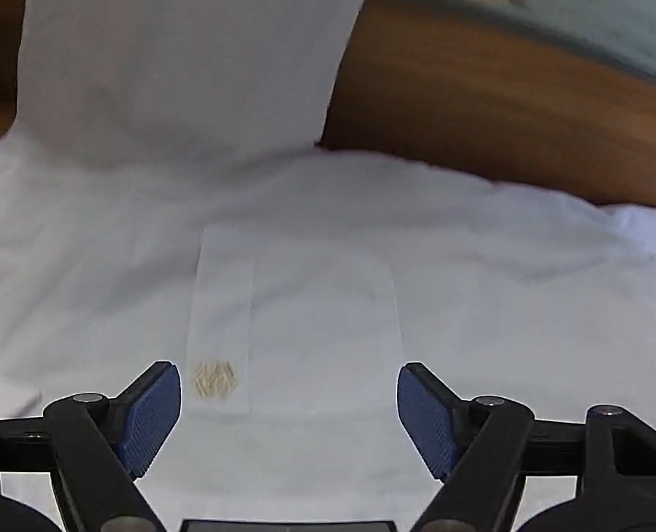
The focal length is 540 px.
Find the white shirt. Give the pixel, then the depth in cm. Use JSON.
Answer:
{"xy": [305, 280], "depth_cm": 32.6}

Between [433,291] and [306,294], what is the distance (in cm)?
8.2

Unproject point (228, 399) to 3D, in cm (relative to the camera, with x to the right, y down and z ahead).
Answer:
(-5.1, 7.0, 27.4)

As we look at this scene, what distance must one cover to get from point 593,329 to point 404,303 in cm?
14.6

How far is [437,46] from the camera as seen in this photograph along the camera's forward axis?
1.059 feet

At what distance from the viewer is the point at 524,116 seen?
1.178 ft

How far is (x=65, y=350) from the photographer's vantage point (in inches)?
10.29

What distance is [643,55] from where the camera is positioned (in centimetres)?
31.8

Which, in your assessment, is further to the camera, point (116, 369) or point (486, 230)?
point (486, 230)

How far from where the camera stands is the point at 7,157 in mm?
320

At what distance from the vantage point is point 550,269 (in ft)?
1.230

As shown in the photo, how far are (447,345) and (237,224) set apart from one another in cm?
14.6

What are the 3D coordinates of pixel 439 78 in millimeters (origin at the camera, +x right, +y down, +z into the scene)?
(74, -123, 340)

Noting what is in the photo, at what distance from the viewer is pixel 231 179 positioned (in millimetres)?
325

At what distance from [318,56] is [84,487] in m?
0.236

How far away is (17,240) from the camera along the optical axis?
294mm
